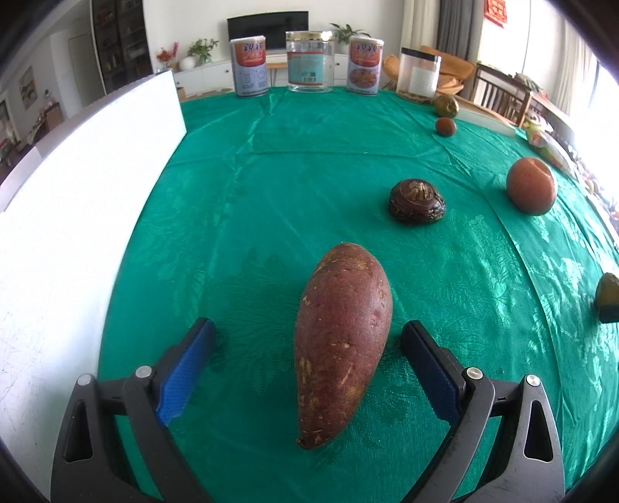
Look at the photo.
The estimated depth of point (135, 372) from the camera is 6 centimeters.
The range from the camera to point (290, 387) is 10 centimeters.
Point (223, 272) is at a depth of 14 centimeters.
Along the camera's viewing axis, point (399, 151) is 23 centimeters out.
Point (447, 130) is at a depth of 26 centimeters.
